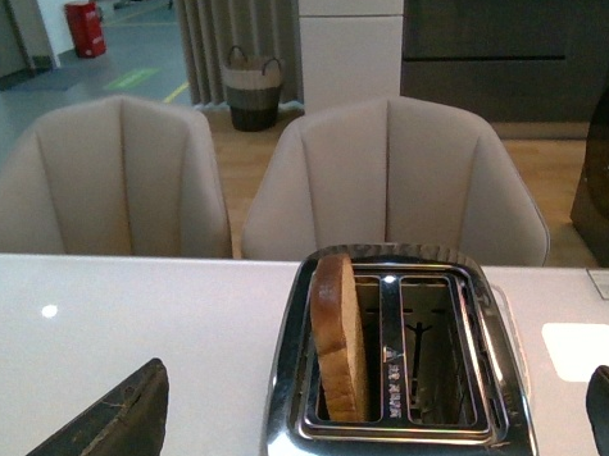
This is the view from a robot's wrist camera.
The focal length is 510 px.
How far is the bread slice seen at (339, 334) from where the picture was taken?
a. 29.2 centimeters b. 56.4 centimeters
a. 29.2 centimeters
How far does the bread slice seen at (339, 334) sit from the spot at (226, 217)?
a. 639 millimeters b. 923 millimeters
a. 639 millimeters
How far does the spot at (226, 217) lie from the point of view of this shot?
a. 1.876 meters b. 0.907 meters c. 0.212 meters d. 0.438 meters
b. 0.907 meters
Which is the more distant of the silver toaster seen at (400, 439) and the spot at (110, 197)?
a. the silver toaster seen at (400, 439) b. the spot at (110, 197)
b. the spot at (110, 197)
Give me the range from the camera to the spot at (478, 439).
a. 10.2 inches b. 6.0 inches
a. 10.2 inches
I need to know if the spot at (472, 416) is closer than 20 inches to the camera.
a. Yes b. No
a. Yes
